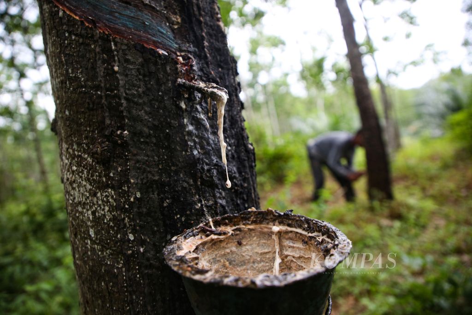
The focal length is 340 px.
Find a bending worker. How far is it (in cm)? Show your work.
Pixel: (334, 158)
Edge pixels: (335, 131), (347, 200)
Apparent span = √((347 - 335)² + (200 - 131)²) = 70 px
Actual span ≈ 91.9 cm
Depth = focal length × actual span / apparent span = 340 × 91.9 / 70 = 446.4 cm
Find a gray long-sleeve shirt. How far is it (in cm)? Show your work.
Pixel: (333, 151)
Edge pixels: (311, 139), (354, 171)
Apparent span = √((354 - 311)² + (171 - 139)²) = 54 px
Actual span ≈ 70.3 cm
Depth = focal length × actual span / apparent span = 340 × 70.3 / 54 = 442.6 cm
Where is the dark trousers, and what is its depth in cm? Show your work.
Pixel: (321, 179)
Edge pixels: (309, 157), (355, 198)
Apparent span = √((355 - 309)² + (198 - 157)²) = 62 px
Actual span ≈ 83.8 cm
Depth = focal length × actual span / apparent span = 340 × 83.8 / 62 = 459.5 cm
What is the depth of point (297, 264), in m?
1.370
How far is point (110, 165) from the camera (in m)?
1.334
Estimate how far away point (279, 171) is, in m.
5.845
